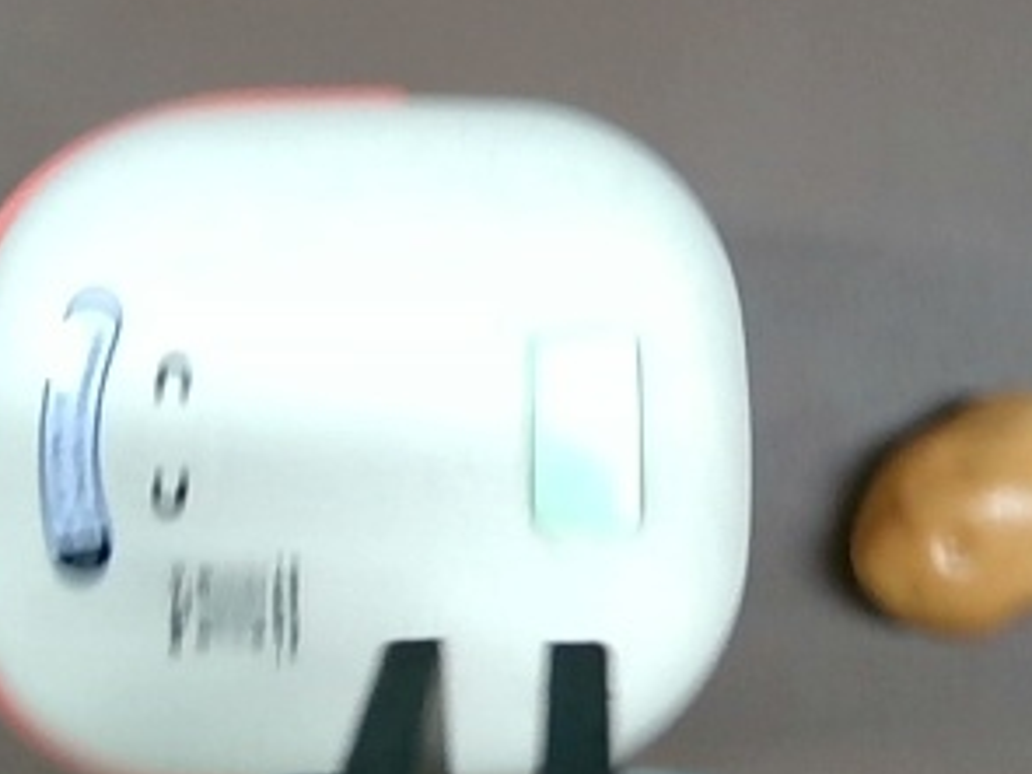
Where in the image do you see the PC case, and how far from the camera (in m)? PC case not visible
Point to the cooker. 351,439
